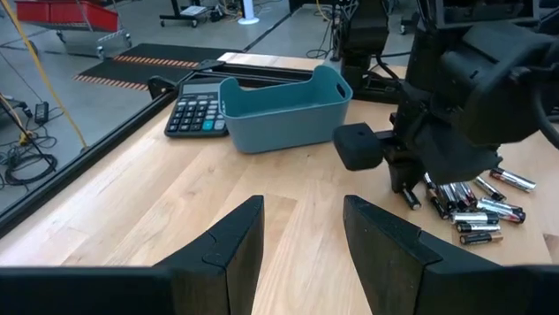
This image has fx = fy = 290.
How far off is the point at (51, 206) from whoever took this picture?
16.2 inches.
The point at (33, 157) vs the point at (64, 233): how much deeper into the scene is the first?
66.8 inches.
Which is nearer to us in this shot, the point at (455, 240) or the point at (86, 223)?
The point at (455, 240).
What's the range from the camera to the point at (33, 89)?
115.4 inches.
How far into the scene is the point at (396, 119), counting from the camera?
12.3 inches.
